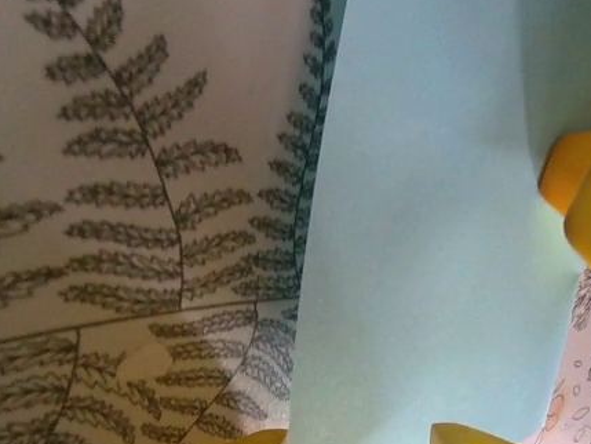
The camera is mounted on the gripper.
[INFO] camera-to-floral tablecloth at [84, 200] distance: 7 cm
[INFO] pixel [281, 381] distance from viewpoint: 9 cm
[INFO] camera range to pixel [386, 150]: 9 cm
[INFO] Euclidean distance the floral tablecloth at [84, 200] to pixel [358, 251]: 4 cm
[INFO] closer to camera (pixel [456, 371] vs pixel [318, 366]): pixel [318, 366]
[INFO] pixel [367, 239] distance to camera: 9 cm
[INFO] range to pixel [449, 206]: 10 cm
